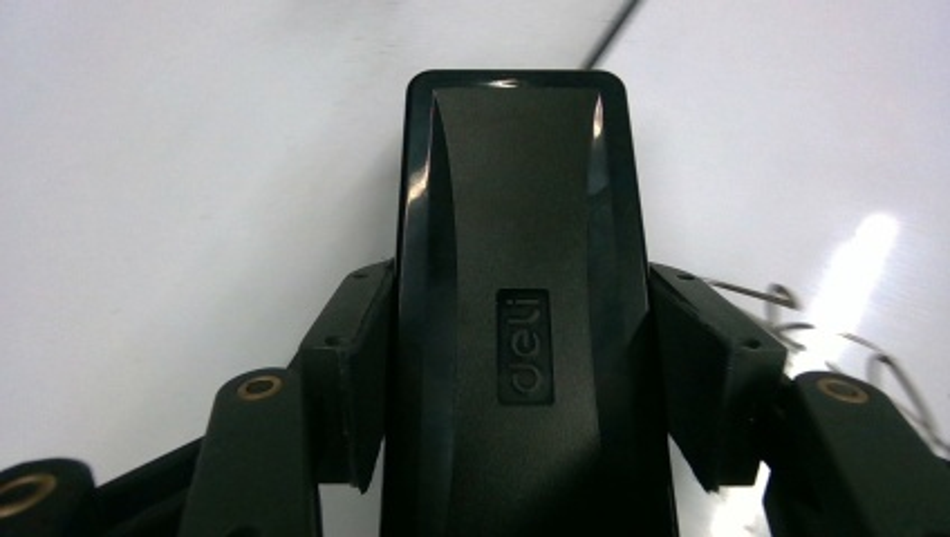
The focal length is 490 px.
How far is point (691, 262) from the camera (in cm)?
12.4
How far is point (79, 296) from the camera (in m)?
0.140
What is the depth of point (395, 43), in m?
0.160
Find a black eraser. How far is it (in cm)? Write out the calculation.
Position in the image: (518, 303)
Edge pixels: (397, 304), (646, 304)
Apparent size = 646 - 397 = 249 px
True size ≈ 4.1 cm
Depth = focal length · true size / apparent size = 490 · 4.1 / 249 = 8.1 cm
